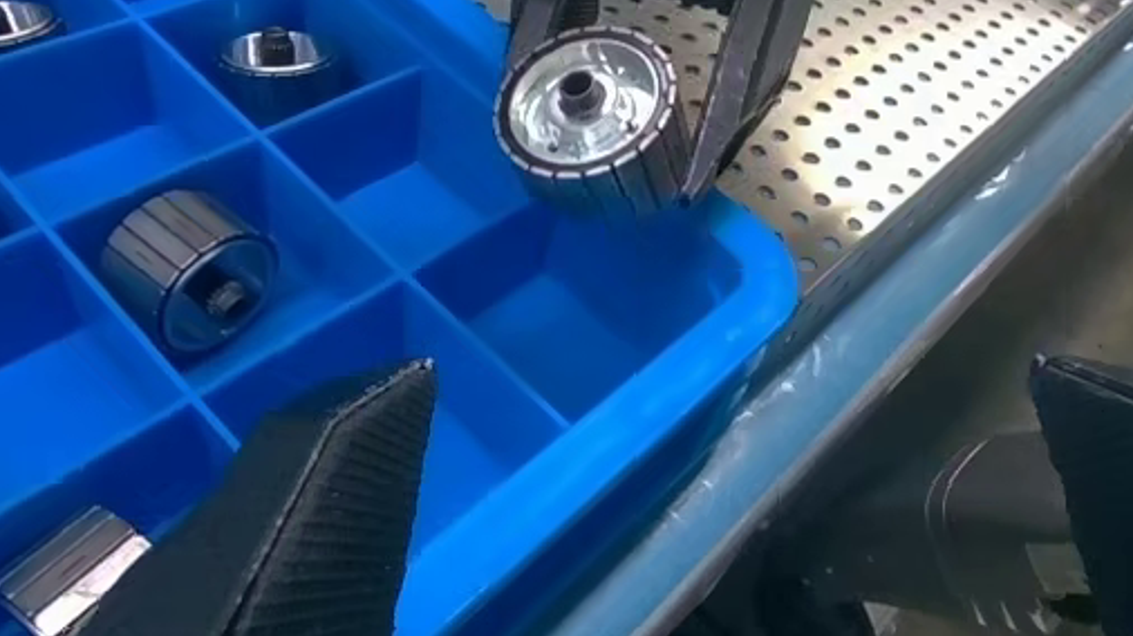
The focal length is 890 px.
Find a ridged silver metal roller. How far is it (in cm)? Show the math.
Pixel: (184, 265)
Edges: (133, 211), (245, 324)
Apparent size = sqrt((245 - 133)^2 + (324 - 211)^2) = 159 px
True size: about 3.6 cm
Distance from the camera = focal length * true size / apparent size = 890 * 3.6 / 159 = 20.2 cm
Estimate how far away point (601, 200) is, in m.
0.18
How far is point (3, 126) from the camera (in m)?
0.23
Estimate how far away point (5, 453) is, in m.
0.19
